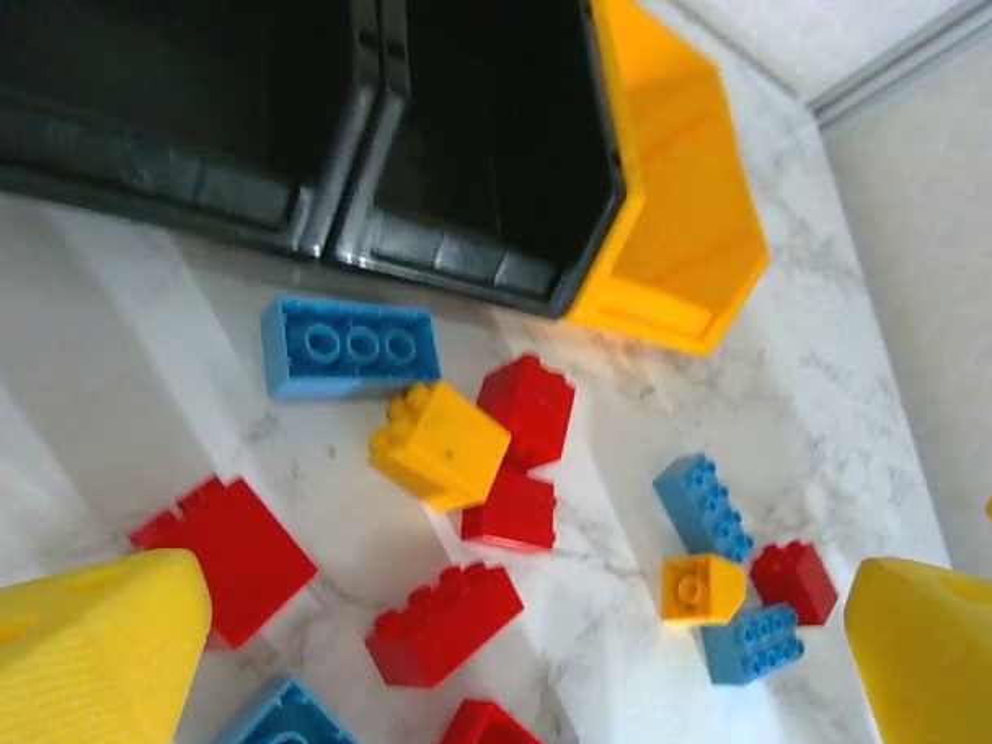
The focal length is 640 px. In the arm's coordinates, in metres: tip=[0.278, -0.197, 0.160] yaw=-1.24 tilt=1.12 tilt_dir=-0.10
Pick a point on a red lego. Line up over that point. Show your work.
Red lego: pixel (255, 566)
Where the gripper would land: (253, 628)
Gap right in the image ≈ -0.003 m
Gap up in the image ≈ 0.017 m
Image right, in the arm's axes = (cos(yaw), sin(yaw)) = (cos(-1.24), sin(-1.24)) = (0.325, -0.946)
Image up, in the arm's axes = (-sin(yaw), cos(yaw)) = (0.946, 0.325)
Move = gap right × image right + gap up × image up = -0.003 × (0.325, -0.946) + 0.017 × (0.946, 0.325) = (0.015, 0.008) m
Target = tip + move = (0.278, -0.197) + (0.015, 0.008) = (0.293, -0.189) m
Length of the move = √(0.015² + 0.008²) = 0.017 m
Lined up already (within 0.02 m)? 0.017 < 0.02, so yes
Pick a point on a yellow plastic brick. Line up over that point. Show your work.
Yellow plastic brick: pixel (441, 447)
Where the gripper would land: (253, 628)
Gap right in the image ≈ 0.056 m
Gap up in the image ≈ 0.067 m
Image right, in the arm's axes = (cos(yaw), sin(yaw)) = (cos(-1.24), sin(-1.24)) = (0.325, -0.946)
Image up, in the arm's axes = (-sin(yaw), cos(yaw)) = (0.946, 0.325)
Move = gap right × image right + gap up × image up = 0.056 × (0.325, -0.946) + 0.067 × (0.946, 0.325) = (0.082, -0.031) m
Target = tip + move = (0.278, -0.197) + (0.082, -0.031) = (0.360, -0.228) m
Length of the move = √(0.082² + (-0.031)²) = 0.088 m
Lined up already (within 0.02 m)? 0.088 ≥ 0.02, so no
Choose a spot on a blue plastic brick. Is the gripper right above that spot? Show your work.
Blue plastic brick: pixel (328, 349)
Where the gripper would land: (253, 628)
Gap right in the image ≈ 0.013 m
Gap up in the image ≈ 0.098 m
Image right, in the arm's axes = (cos(yaw), sin(yaw)) = (cos(-1.24), sin(-1.24)) = (0.325, -0.946)
Image up, in the arm's axes = (-sin(yaw), cos(yaw)) = (0.946, 0.325)
Move = gap right × image right + gap up × image up = 0.013 × (0.325, -0.946) + 0.098 × (0.946, 0.325) = (0.097, 0.020) m
Target = tip + move = (0.278, -0.197) + (0.097, 0.020) = (0.375, -0.177) m
Length of the move = √(0.097² + 0.020²) = 0.099 m
Lined up (within 0.02 m)? 0.099 ≥ 0.02, so no
